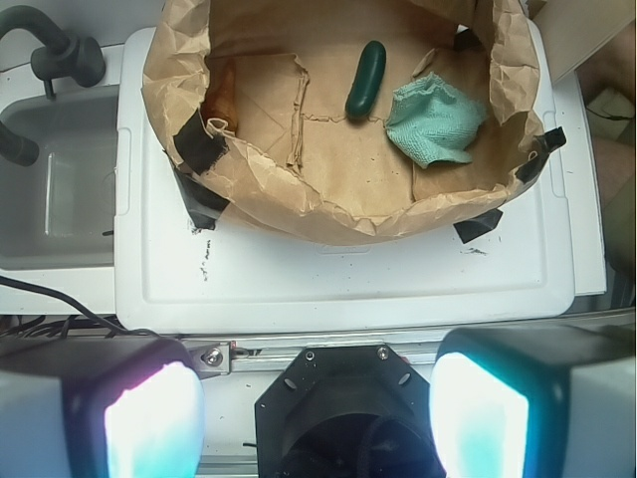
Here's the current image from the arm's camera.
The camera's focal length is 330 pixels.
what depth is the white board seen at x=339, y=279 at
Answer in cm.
28.4cm
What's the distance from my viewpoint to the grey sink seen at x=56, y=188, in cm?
32.8cm
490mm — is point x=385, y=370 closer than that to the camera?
yes
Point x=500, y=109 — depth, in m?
0.206m
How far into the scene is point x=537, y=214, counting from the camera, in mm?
285mm
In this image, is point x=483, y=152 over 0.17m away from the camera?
yes
